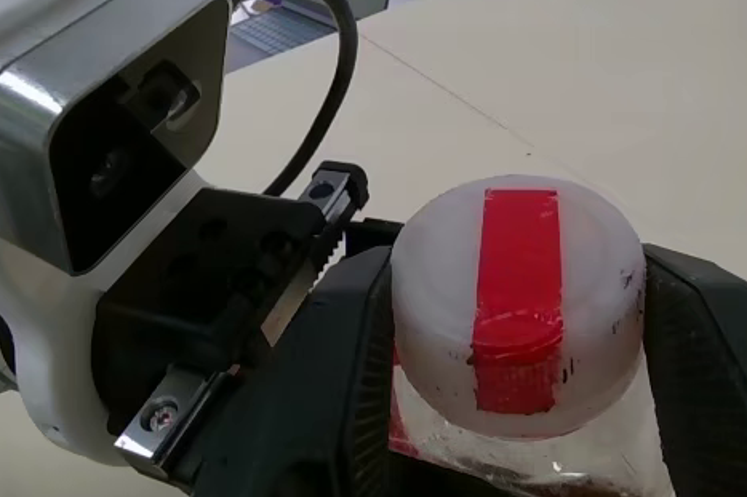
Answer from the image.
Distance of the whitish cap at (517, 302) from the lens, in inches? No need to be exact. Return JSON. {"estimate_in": 3}
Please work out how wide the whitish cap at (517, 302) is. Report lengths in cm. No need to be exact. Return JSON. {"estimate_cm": 3}
